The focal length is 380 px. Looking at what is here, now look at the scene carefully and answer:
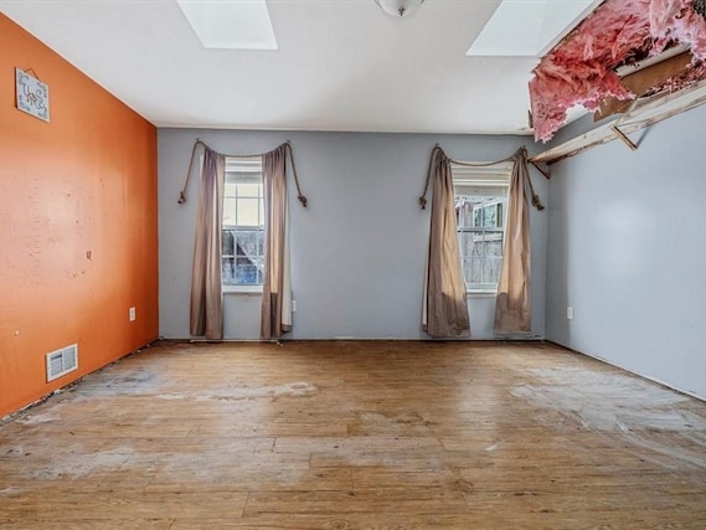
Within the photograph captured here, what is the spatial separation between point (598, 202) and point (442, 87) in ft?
6.02

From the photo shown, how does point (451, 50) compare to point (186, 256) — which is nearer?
point (451, 50)

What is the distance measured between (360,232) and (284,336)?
4.62 feet

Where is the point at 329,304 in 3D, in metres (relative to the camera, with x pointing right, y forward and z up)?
(-0.27, 4.11, -0.44)

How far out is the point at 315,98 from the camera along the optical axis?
3.19 m

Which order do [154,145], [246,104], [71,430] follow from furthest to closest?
[154,145] → [246,104] → [71,430]

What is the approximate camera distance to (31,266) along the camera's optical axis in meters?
2.22

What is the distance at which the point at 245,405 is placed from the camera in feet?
7.73

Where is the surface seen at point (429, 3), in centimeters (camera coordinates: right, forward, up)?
(40, 198, 137)

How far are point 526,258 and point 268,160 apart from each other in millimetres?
2985

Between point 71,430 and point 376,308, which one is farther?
point 376,308

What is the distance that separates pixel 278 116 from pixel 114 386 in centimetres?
269

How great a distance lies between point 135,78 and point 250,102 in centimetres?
88

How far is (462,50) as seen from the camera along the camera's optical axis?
8.07ft

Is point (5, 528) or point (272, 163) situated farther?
point (272, 163)

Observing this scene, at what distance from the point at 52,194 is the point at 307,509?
8.23 ft

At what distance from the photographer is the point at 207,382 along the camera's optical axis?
2.75m

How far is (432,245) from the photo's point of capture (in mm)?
4118

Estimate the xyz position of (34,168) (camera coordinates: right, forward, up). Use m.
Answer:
(-1.98, 2.24, 0.60)

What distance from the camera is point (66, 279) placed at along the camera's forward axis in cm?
255

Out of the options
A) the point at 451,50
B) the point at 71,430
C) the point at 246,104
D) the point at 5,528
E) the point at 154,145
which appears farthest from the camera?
the point at 154,145

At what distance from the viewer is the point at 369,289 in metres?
4.15

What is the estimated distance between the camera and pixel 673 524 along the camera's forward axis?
1406mm
